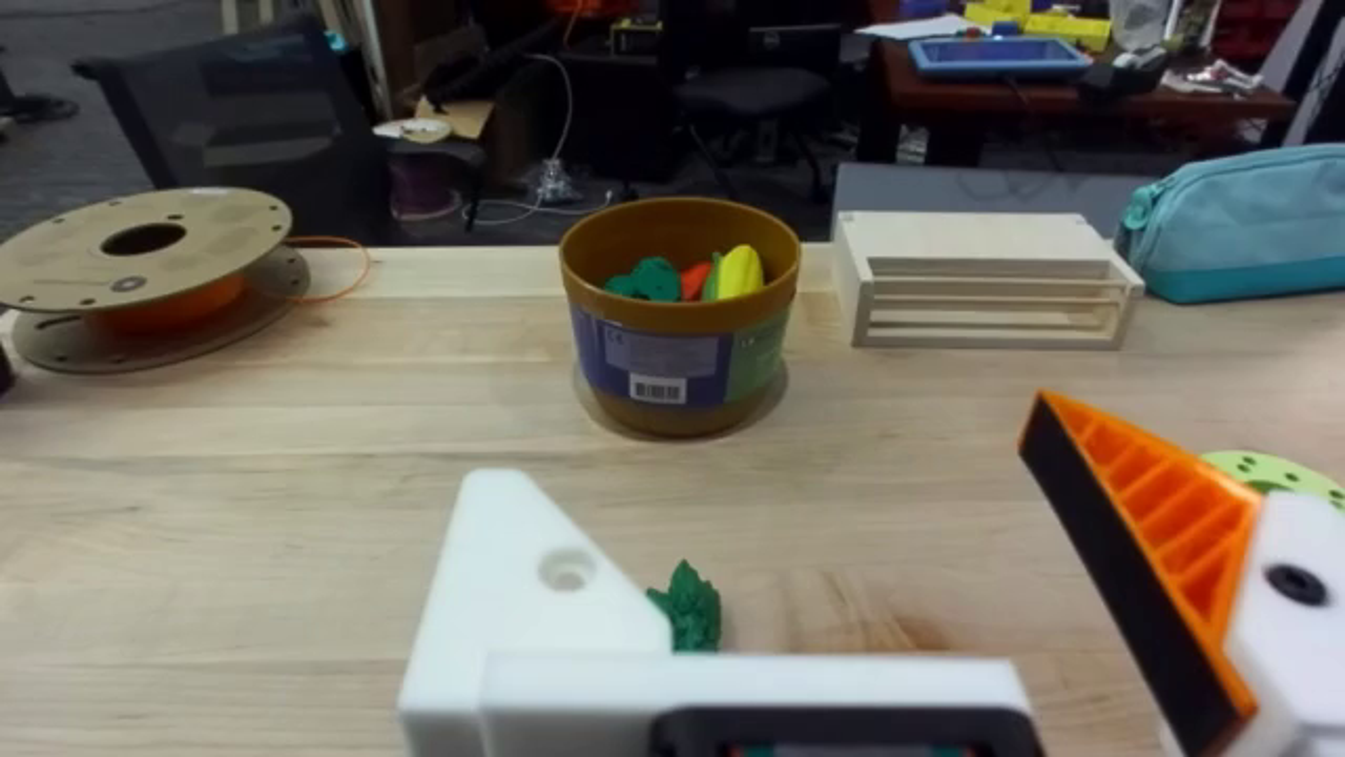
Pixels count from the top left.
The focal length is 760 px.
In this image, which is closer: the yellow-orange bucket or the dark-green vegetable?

That would be the dark-green vegetable.

